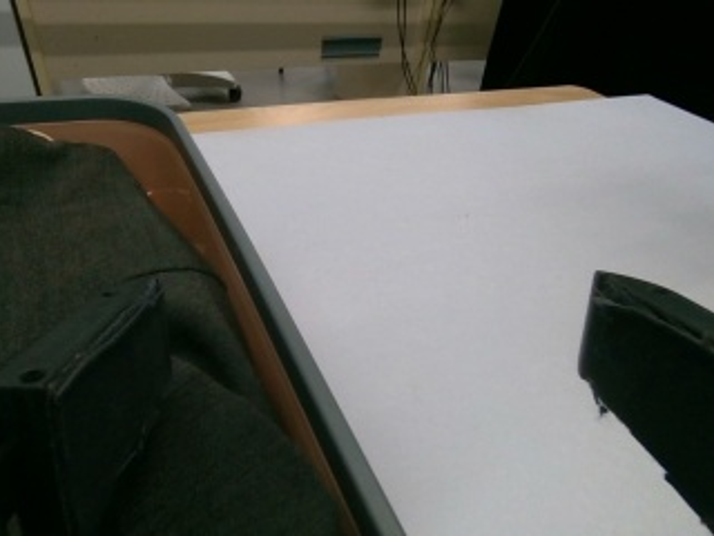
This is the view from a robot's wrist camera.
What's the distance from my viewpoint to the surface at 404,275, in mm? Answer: 291
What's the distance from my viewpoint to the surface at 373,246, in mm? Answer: 309
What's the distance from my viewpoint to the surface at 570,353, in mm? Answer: 258
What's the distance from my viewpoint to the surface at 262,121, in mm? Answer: 484
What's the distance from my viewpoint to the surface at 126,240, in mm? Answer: 165
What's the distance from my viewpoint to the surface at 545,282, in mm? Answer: 304
